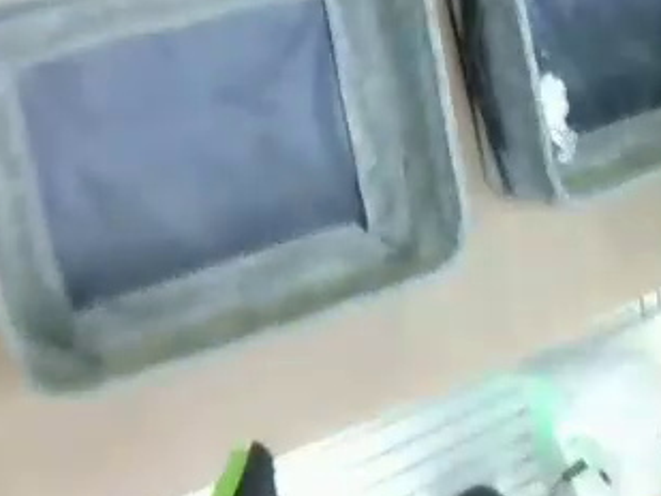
### Is the point at [426, 484] less than 100 centimetres from the camera? (yes/no)
yes

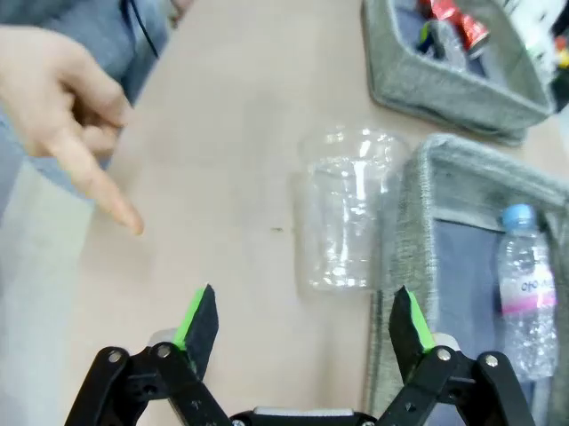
### Is the point at [131, 39] less than 60 centimetres from the camera? (yes/no)
yes

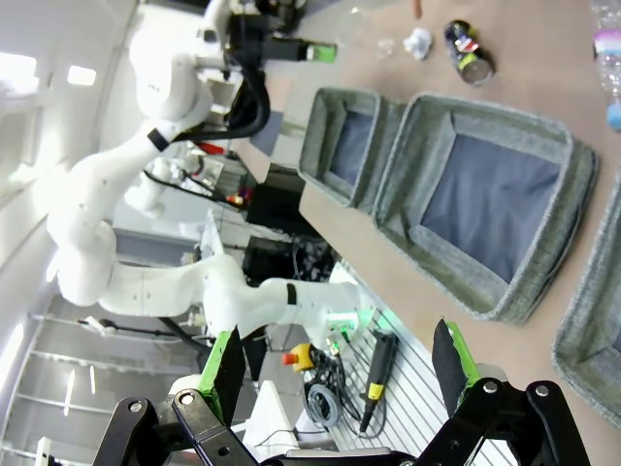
### Is the point at [560, 335] less than 14 centimetres from the camera? (yes/no)
no

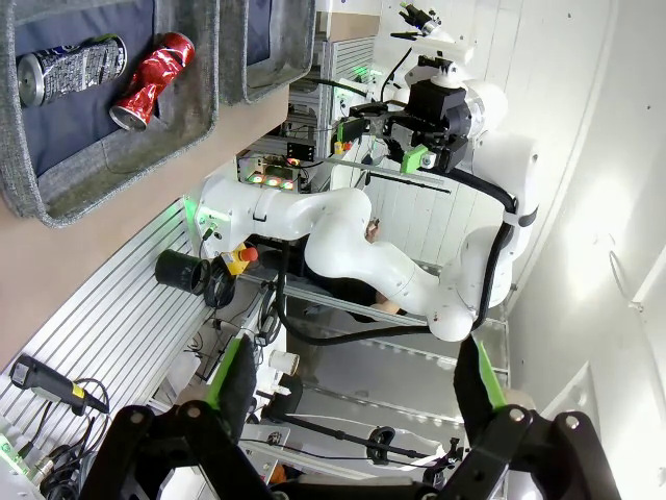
### Is the point at [429, 65] less than 34 centimetres from the camera? (yes/no)
no

